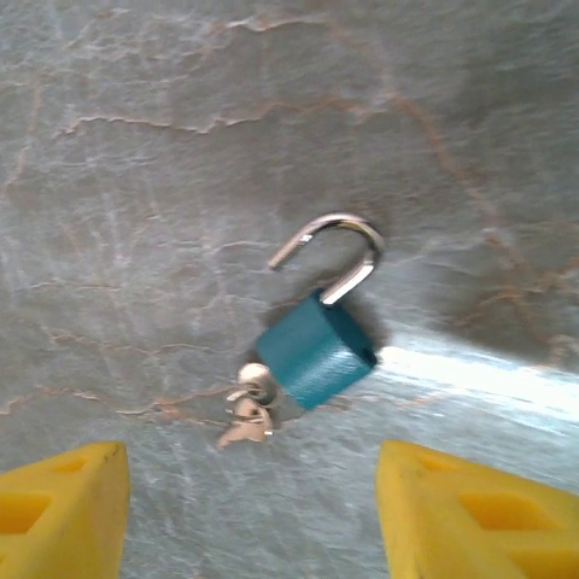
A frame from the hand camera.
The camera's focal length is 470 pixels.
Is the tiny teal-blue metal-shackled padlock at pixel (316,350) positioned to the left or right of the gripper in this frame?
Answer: right
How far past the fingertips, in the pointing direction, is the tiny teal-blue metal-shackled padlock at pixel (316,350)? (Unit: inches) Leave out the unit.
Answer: 1.2
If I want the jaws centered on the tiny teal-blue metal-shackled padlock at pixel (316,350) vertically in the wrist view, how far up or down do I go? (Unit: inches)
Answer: up by 0.3
